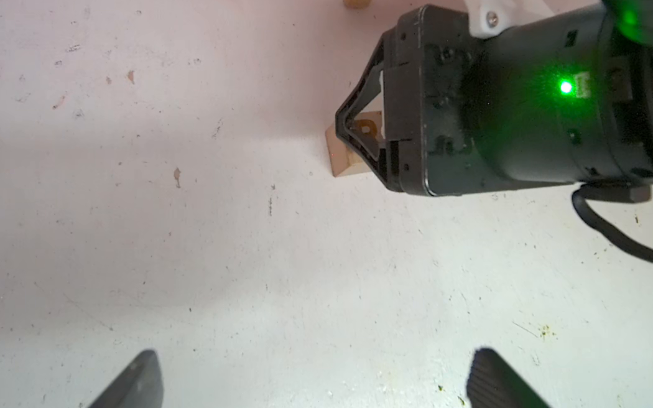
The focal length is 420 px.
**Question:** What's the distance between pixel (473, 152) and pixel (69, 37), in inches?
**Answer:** 8.9 in.

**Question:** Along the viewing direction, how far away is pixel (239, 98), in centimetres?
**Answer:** 25.5 cm.

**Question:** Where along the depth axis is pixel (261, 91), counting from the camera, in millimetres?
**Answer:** 260 mm.

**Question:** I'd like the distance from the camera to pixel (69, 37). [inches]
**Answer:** 9.0 in.

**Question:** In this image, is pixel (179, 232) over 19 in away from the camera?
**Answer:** Nope.

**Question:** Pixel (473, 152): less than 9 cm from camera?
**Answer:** Nope.

